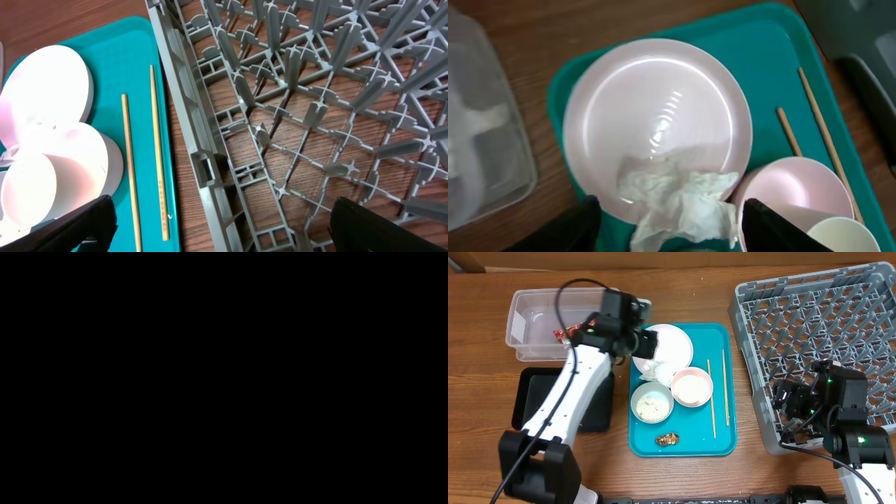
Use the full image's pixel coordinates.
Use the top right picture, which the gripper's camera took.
Looking at the image, is the plate at (x=657, y=120) situated on the gripper's left or right?
Left.
Tell me the distance from the viewpoint to the plate at (x=657, y=120).
24.3cm.
How far forward of the tool tip is the napkin at (x=679, y=200), along the tool axis?
10.5cm.
Check whether the end effector's approach axis comes within 5cm of the napkin at (x=679, y=200). True or false?
False.
